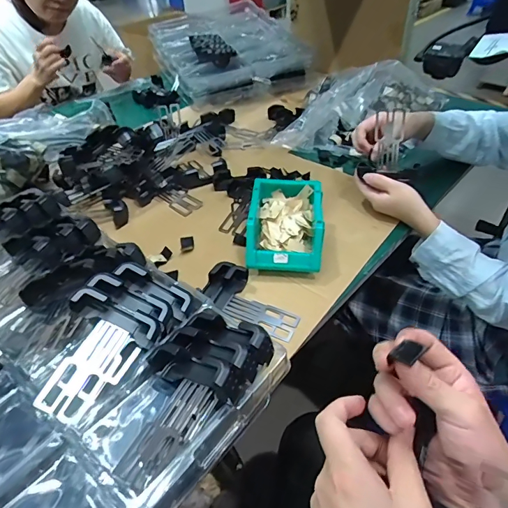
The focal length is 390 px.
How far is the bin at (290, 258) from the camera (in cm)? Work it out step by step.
Edges: (284, 180), (284, 271)
Actual span ≈ 14.1 cm
Apparent span = 271 − 180 = 91 px
Distance from the camera = focal length × actual span ÷ apparent span = 390 × 14.1 ÷ 91 = 60.4 cm
